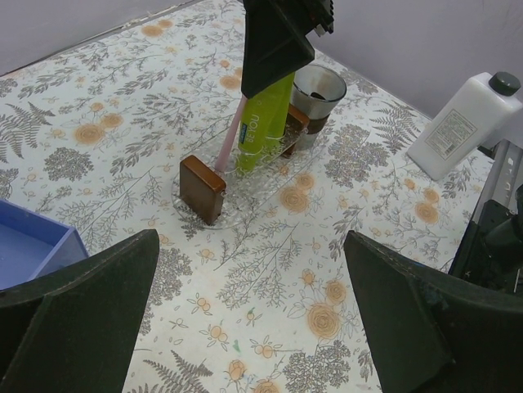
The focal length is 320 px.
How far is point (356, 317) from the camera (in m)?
0.392
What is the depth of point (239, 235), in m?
0.423
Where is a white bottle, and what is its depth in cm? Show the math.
Location: (484, 104)
Edges: (449, 101), (484, 140)
Span in the image = √((484 − 449)² + (140 − 101)²) = 52 px
Physical span ≈ 7.6 cm
Distance = focal length × physical span / span in the image = 320 × 7.6 / 52 = 46.8 cm
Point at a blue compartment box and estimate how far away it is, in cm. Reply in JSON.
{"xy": [38, 246], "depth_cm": 36.1}
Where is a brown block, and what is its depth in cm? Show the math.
Location: (202, 187)
Edges: (180, 168), (220, 207)
Span in the image = √((220 − 180)² + (207 − 168)²) = 56 px
Physical span ≈ 6.6 cm
Distance = focal length × physical span / span in the image = 320 × 6.6 / 56 = 37.7 cm
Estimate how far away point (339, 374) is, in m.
0.352
